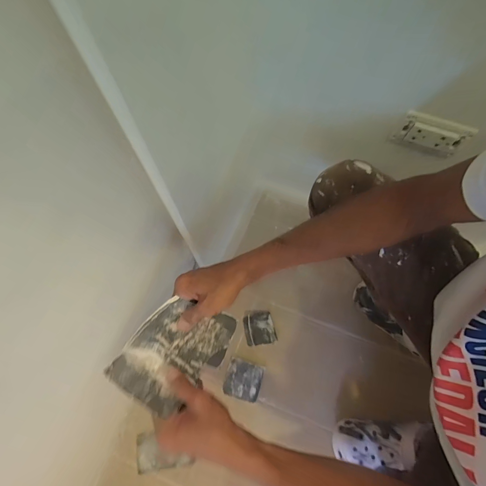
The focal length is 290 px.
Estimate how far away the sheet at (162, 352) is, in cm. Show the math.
Endpoints: (214, 317), (146, 408)
True size: about 15.8 cm
Size in the image = sqrt((214 - 146)^2 + (408 - 317)^2) = 114 px
Depth = focal length * true size / size in the image = 290 * 15.8 / 114 = 40.2 cm
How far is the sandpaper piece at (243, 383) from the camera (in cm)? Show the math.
Endpoints: (249, 362), (237, 399)
True size: about 8.5 cm
Size in the image = sqrt((249 - 237)^2 + (399 - 362)^2) = 39 px
Depth = focal length * true size / size in the image = 290 * 8.5 / 39 = 63.2 cm
